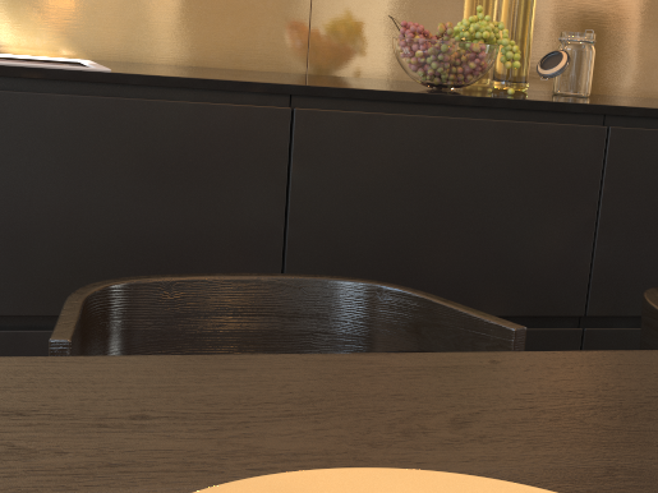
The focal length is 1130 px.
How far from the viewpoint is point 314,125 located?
2020 millimetres

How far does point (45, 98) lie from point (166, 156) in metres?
0.22

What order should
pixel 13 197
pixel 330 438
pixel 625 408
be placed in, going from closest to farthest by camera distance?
pixel 330 438 < pixel 625 408 < pixel 13 197

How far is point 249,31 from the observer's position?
2.66 m

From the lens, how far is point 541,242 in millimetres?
2187

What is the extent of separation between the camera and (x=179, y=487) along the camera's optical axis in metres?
0.71

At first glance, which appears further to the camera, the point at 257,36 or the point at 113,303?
the point at 257,36

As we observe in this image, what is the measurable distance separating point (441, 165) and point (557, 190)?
25 centimetres

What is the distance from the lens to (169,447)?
781mm

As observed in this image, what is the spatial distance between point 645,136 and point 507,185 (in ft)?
1.00

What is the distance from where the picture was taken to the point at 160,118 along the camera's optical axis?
194cm

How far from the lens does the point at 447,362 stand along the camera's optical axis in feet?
3.45

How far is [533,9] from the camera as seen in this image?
269 centimetres

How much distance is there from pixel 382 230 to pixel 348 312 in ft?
2.19

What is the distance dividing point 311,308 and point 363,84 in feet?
2.96

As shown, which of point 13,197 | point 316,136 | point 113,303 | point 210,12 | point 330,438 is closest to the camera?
point 330,438

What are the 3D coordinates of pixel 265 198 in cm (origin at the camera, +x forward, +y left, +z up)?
(202, 11, 8)

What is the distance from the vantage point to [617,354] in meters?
1.12

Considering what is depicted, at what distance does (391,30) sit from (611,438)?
79.1 inches

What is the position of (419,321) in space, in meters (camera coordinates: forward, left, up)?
(1.38, -0.11, -0.09)

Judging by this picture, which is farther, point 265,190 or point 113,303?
point 265,190

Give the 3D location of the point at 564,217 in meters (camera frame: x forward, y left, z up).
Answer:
(2.19, -0.46, 0.06)
